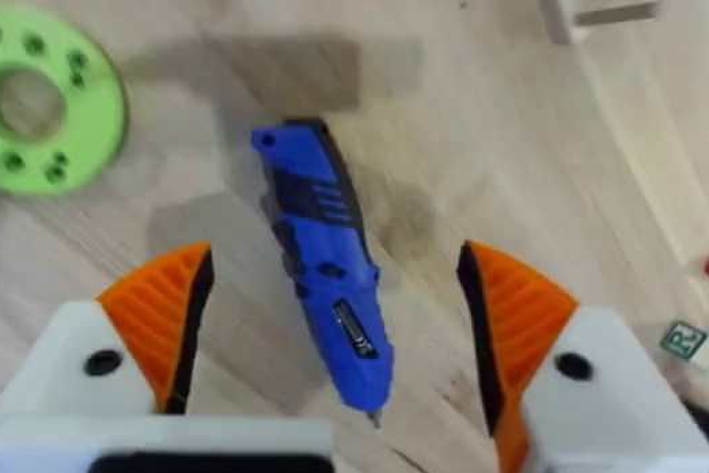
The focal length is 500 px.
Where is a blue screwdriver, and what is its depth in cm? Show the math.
Position in the image: (326, 299)
Endpoints: (294, 283), (371, 260)
Apparent size = √((371 − 294)² + (283 − 260)²) = 80 px
Physical size ≈ 4.9 cm
Depth = focal length × physical size / apparent size = 500 × 4.9 / 80 = 30.6 cm
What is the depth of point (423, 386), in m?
0.399
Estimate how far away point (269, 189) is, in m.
0.312
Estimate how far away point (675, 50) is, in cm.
36.2
